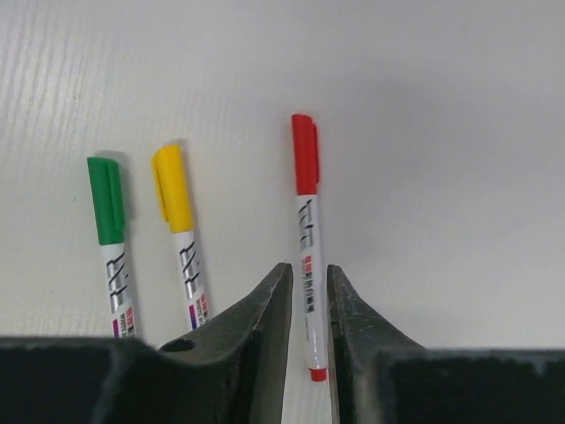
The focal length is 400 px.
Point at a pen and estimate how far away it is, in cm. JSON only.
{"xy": [167, 161], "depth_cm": 19.1}
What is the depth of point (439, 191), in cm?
24.0
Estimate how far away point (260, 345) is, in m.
0.080
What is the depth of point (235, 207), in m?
0.208
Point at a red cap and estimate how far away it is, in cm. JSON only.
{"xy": [304, 131], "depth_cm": 20.8}
